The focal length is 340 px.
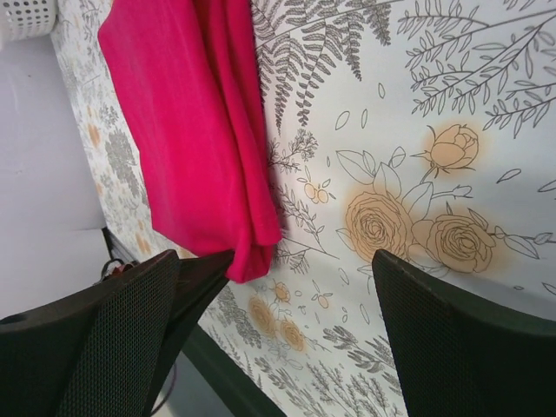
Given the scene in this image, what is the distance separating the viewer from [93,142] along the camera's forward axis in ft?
2.05

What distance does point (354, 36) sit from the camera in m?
0.15

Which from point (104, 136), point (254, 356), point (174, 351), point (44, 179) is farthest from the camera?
point (44, 179)

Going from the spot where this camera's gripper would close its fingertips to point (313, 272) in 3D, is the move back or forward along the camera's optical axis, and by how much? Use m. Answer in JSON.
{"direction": "forward", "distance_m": 0.077}

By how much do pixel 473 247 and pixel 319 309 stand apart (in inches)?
4.79

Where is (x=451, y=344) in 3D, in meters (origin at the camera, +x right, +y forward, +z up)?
(0.042, 0.082, -0.032)

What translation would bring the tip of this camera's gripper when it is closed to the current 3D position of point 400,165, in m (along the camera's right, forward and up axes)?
(0.056, 0.002, 0.040)

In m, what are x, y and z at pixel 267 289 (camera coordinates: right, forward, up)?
(-0.009, 0.283, -0.064)

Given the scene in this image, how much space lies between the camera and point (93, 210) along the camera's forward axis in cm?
79.2

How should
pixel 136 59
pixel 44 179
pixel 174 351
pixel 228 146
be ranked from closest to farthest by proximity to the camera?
pixel 228 146 < pixel 174 351 < pixel 136 59 < pixel 44 179

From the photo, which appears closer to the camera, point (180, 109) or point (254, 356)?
point (180, 109)

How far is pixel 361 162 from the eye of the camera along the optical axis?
0.548 feet

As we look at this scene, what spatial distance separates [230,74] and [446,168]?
12.8 centimetres

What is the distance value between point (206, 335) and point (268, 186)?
30.9cm

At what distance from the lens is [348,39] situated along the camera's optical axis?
0.15 metres

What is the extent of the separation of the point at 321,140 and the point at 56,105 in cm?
72.9

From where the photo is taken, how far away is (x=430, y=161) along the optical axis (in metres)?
0.14

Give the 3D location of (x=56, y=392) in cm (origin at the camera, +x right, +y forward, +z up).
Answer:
(-4.5, 6.8, -3.6)

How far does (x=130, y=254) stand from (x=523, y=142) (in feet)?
2.25

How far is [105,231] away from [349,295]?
768 mm

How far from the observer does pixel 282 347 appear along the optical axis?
0.965 ft

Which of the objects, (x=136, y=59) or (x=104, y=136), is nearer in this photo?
(x=136, y=59)

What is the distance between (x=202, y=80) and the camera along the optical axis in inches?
7.59

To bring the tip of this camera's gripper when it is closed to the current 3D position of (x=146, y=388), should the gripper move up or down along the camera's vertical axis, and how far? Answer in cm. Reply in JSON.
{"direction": "down", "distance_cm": 3.9}

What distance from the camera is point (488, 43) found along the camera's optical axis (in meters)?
0.11

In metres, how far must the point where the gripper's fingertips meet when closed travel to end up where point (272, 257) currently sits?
0.11

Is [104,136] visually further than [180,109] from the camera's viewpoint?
Yes
